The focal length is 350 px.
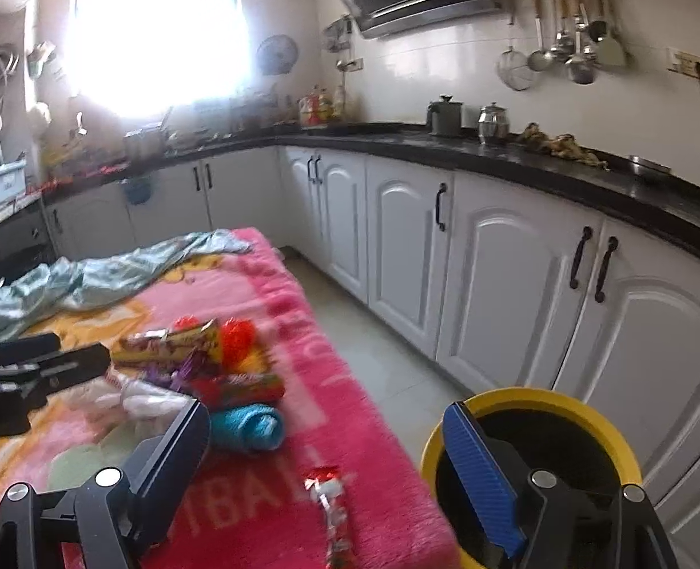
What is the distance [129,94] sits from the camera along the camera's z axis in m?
1.593

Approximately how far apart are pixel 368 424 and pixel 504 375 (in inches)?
25.35

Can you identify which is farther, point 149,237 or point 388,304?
point 149,237

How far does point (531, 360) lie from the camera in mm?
729

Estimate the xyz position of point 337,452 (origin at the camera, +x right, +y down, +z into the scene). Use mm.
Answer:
(-9, 144, 278)

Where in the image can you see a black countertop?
(529, 159)

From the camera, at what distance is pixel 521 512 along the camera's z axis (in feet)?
0.208

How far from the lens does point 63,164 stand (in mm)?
1461

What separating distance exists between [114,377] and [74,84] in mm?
2254

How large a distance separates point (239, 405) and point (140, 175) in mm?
1586

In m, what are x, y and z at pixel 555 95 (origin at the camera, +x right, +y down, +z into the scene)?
(0.719, -0.670, 0.935)

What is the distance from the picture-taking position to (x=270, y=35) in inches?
74.64

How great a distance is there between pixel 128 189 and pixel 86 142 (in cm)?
67.5

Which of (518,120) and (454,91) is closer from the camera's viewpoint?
(518,120)

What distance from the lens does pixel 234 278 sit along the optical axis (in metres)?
0.589

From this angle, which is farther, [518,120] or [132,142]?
[132,142]

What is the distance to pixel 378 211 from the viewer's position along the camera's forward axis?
1142 millimetres

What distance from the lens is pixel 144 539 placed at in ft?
0.173
